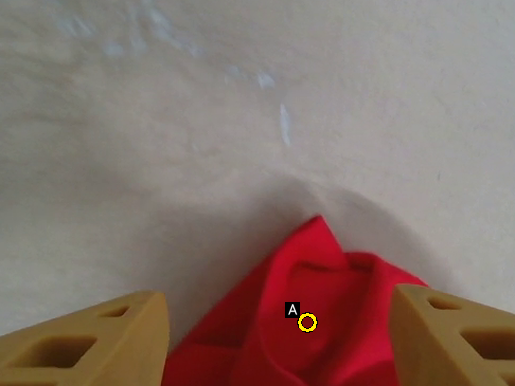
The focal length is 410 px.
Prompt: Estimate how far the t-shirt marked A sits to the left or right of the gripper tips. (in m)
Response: Measured left/right from the fingertips, the t-shirt marked A sits 0.011 meters to the right.

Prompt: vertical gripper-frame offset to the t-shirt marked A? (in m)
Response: To bring the jaws onto the t-shirt marked A vertically in the wrist view, the gripper should travel 0.037 meters down.

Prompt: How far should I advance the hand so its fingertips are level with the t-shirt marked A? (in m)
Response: The axial distance from the jaws to the t-shirt marked A is 0.029 meters.

